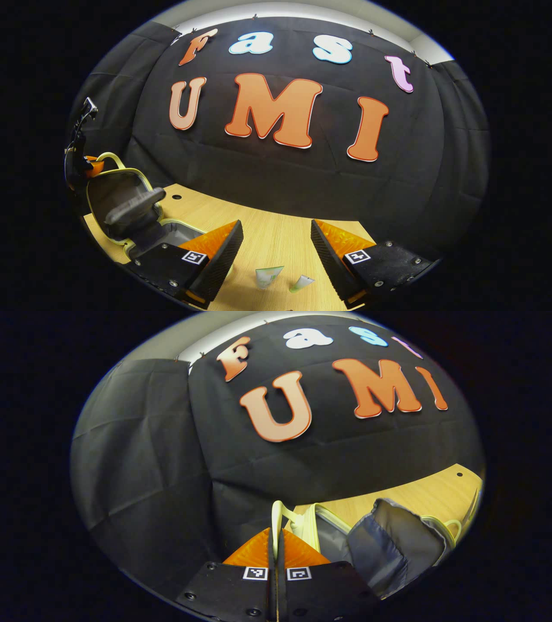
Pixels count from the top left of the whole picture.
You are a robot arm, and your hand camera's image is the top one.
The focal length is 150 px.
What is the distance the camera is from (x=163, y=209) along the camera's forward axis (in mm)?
450

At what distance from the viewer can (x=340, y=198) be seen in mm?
573

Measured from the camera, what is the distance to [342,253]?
71 millimetres

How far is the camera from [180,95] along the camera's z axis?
23.12 inches

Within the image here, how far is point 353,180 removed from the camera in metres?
0.55

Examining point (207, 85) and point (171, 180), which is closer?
point (207, 85)

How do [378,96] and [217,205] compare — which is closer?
[378,96]

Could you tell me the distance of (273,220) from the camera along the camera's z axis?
58.6 centimetres

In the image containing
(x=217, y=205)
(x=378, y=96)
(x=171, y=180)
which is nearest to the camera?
(x=378, y=96)

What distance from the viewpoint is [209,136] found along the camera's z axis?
60.6 cm

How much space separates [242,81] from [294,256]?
783 millimetres

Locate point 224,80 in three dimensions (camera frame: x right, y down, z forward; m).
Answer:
(-0.232, -0.389, 0.543)

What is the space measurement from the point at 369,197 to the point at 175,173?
1042 millimetres

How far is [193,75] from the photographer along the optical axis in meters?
0.56

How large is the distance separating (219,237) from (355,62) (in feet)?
2.51

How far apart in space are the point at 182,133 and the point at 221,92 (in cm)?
30.8

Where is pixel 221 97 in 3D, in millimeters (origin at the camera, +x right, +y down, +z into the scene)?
(-240, -293, 559)
